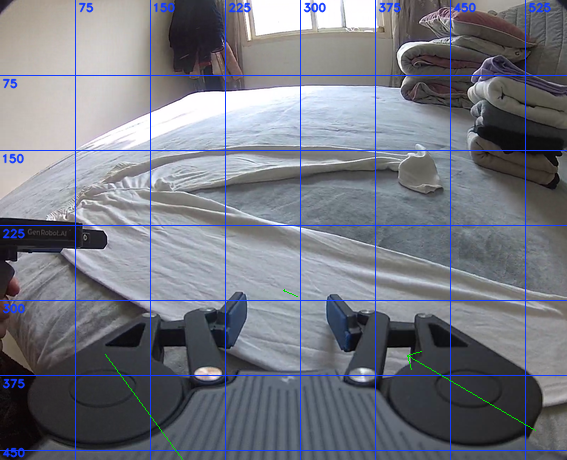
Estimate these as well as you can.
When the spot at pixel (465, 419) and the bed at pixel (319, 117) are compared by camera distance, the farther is the bed at pixel (319, 117).
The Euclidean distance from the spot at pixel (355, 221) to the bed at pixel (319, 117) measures 0.51 m.
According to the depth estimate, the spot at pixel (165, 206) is 0.31 m from the camera.
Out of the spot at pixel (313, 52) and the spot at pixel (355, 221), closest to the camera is the spot at pixel (355, 221).
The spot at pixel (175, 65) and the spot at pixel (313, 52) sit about 1.38 m from each other.
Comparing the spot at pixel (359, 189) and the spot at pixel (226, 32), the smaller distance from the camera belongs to the spot at pixel (359, 189).
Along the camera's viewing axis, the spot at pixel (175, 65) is 2.08 m out.
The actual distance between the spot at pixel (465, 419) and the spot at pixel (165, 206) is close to 0.34 m.
